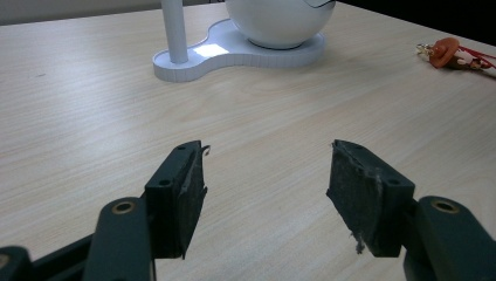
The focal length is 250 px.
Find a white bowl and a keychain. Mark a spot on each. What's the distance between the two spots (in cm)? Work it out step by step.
White bowl: pixel (277, 22), depth ≈ 27.5 cm
Keychain: pixel (447, 55), depth ≈ 31.6 cm
Difference across the image ≈ 21.9 cm
Depth difference = 31.6 − 27.5 = 4.1 cm
Distance = √(difference across the image² + depth difference²) = √(21.9² + 4.1²) = 22.3 cm
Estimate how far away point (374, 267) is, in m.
0.132
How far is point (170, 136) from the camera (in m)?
0.201
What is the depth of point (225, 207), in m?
0.154
